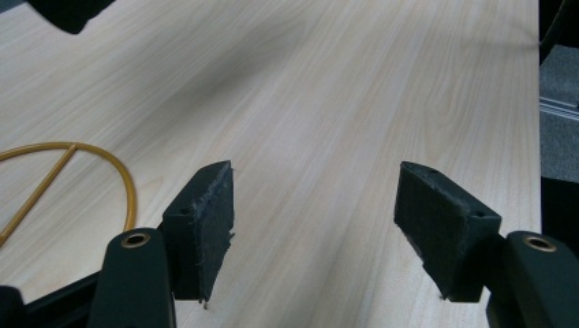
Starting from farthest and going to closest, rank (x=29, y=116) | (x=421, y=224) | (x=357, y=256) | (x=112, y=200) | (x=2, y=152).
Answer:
(x=29, y=116)
(x=2, y=152)
(x=112, y=200)
(x=357, y=256)
(x=421, y=224)

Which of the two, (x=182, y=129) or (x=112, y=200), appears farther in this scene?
(x=182, y=129)

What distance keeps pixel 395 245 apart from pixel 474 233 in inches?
4.49

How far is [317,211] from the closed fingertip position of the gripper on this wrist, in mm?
83

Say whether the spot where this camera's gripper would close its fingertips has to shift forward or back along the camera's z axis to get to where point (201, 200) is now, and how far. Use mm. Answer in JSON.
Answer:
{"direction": "back", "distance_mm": 37}

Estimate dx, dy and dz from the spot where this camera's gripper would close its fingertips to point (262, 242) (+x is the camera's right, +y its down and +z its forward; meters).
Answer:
(-0.026, 0.040, 0.067)

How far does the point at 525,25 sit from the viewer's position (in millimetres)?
323

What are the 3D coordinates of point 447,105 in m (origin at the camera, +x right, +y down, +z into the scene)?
(0.133, -0.049, 0.249)

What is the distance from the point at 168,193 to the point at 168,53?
0.174 metres

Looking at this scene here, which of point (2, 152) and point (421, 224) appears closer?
point (421, 224)

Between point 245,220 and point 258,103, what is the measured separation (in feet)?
0.365

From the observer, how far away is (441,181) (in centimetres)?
8.6

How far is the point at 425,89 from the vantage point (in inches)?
10.34

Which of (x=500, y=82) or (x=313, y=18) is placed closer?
(x=500, y=82)

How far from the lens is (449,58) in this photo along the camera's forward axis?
29.0 cm

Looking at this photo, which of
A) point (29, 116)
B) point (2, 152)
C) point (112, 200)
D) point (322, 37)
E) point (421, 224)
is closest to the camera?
point (421, 224)

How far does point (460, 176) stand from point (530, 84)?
138mm

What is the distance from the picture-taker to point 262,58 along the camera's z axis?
298mm

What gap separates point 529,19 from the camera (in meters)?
0.330

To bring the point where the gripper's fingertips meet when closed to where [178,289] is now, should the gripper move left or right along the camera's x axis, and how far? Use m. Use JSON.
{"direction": "left", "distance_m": 0.038}

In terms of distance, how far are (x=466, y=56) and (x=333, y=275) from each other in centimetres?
25.7

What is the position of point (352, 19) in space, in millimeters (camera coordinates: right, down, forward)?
(73, -166, 339)

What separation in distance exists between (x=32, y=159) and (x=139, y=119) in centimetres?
8.1

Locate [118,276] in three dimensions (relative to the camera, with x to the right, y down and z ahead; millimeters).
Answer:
(-33, 22, 57)

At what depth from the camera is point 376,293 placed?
0.529 ft

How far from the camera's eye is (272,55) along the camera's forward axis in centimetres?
29.9

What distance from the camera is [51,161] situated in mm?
221
